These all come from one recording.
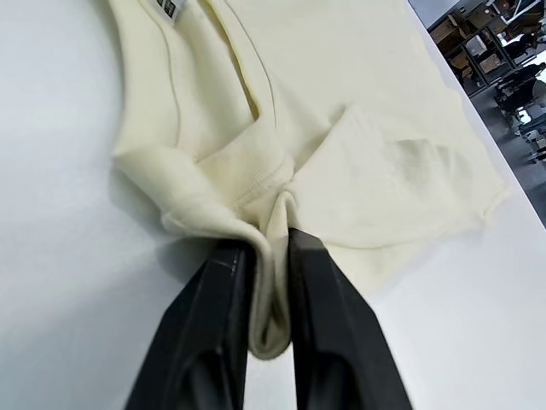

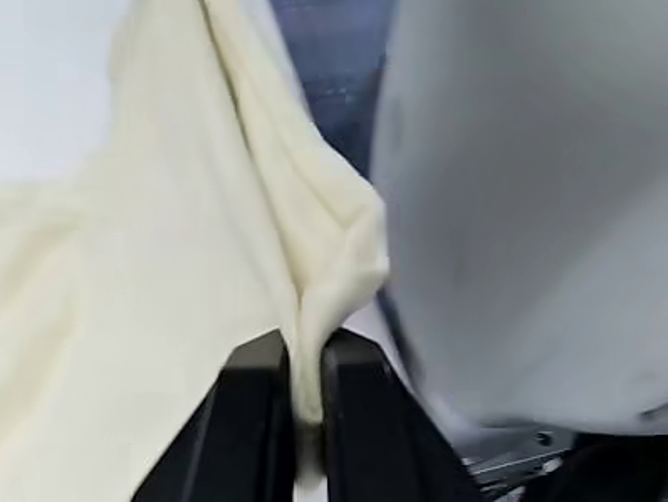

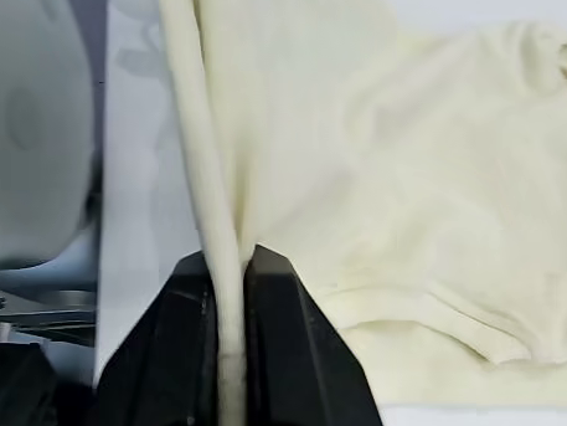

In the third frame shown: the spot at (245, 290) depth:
0.072m.
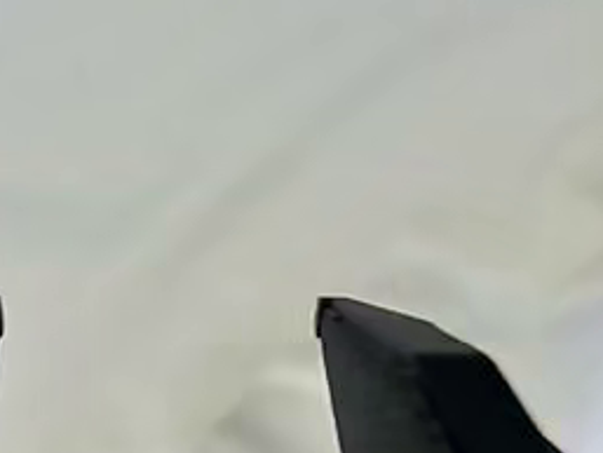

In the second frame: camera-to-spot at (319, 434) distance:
0.077m.
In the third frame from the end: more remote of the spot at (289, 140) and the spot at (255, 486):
The spot at (289, 140).
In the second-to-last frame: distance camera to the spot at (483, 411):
0.181m.
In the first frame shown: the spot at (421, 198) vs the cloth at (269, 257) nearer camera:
The cloth at (269, 257).
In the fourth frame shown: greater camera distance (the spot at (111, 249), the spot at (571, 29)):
The spot at (571, 29).
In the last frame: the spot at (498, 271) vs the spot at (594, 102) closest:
The spot at (498, 271).
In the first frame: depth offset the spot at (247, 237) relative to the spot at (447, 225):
-0.127m.
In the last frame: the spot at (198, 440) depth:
0.179m.
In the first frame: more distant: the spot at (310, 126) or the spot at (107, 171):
The spot at (310, 126).
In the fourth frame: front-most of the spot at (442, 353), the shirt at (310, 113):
The spot at (442, 353).
